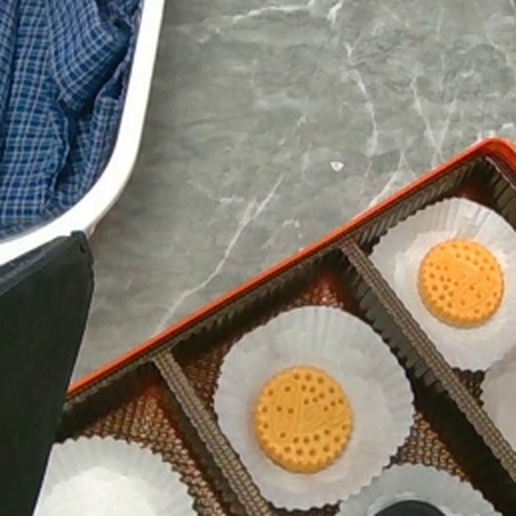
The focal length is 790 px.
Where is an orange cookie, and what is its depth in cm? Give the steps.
Position in the image: (305, 407)
Edge pixels: (279, 465), (325, 374)
Size in the image = √((325 − 279)² + (465 − 374)²) = 102 px
Physical size ≈ 4.8 cm
Distance = focal length × physical size / size in the image = 790 × 4.8 / 102 = 37.2 cm
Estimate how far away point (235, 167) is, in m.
0.450
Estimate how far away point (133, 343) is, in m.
0.390
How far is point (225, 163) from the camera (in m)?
0.449
